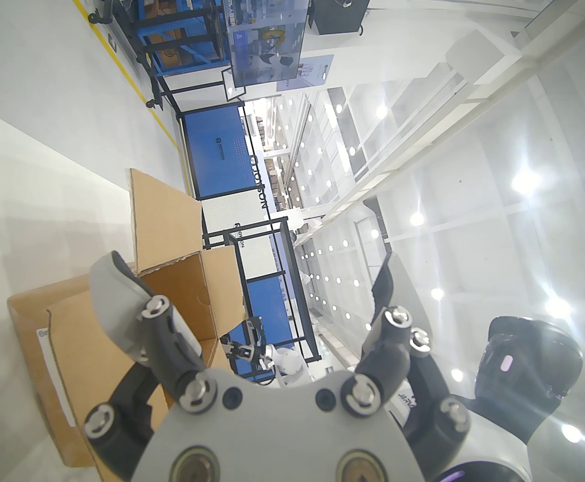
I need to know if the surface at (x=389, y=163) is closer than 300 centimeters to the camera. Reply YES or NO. NO
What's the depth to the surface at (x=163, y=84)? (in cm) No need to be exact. About 277 centimeters from the camera.
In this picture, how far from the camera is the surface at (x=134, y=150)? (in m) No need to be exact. Roughly 1.84 meters.
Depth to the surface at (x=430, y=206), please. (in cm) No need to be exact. About 432 centimeters from the camera.
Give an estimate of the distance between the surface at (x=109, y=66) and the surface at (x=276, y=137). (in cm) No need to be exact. About 451 centimeters, straight-line.
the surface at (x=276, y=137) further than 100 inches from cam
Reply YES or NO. YES
